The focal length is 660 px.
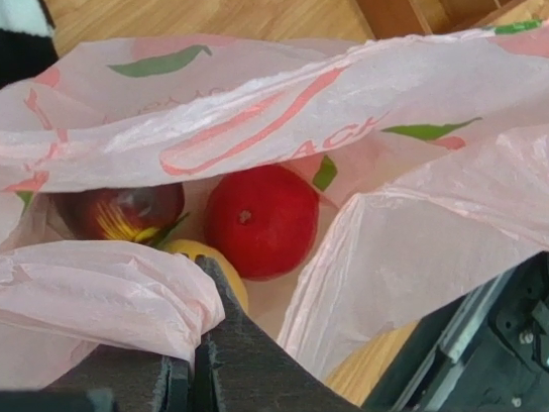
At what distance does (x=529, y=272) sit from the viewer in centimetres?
59.8

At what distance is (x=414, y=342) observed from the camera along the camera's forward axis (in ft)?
1.801

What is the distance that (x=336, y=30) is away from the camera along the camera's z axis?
20.78 inches

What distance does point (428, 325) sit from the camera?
55.9cm

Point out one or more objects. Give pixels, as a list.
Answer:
- dark maroon fruit (124, 211)
- bag (391, 124)

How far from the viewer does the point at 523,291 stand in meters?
0.591

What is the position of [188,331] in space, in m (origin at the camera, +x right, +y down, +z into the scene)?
(-0.013, 0.019, 0.097)

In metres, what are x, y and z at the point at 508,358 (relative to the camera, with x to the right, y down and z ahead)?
(0.195, 0.129, 0.582)

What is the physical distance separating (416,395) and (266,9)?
0.324 m

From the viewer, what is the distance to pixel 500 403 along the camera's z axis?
0.572m

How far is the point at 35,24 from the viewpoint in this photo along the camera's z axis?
1.181ft

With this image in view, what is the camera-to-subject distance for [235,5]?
0.481m
